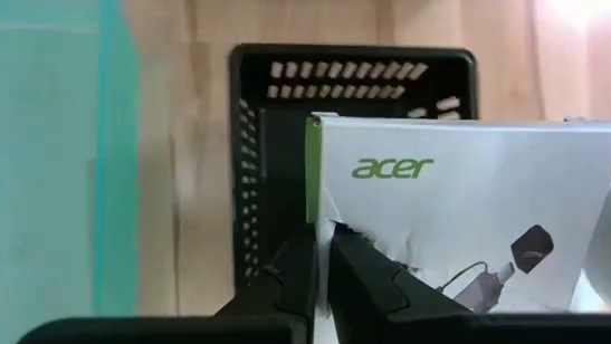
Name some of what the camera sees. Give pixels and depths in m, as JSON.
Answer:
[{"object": "white printed card", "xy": [462, 218], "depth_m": 0.105}]

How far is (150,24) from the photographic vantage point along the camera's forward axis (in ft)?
0.659

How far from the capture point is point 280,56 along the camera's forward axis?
161 millimetres

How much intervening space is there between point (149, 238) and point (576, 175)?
0.614 ft

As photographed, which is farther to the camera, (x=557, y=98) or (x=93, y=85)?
(x=557, y=98)

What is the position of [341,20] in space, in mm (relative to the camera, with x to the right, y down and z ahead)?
(21, -88, 215)

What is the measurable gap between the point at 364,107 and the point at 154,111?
0.386 feet

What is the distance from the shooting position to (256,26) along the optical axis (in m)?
0.211

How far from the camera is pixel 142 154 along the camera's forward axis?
0.639ft

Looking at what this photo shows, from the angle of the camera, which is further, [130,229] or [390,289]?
[130,229]

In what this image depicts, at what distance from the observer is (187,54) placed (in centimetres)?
20.6

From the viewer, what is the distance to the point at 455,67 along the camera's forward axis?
0.175 metres

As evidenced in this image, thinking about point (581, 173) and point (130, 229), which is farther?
point (130, 229)

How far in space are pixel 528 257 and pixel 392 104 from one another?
0.122 metres

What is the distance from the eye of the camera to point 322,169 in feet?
0.306

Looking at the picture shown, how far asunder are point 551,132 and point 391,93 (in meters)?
0.111

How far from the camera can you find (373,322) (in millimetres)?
65

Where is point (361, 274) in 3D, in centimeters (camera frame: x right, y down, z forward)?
(1.1, 2.1, 7.4)
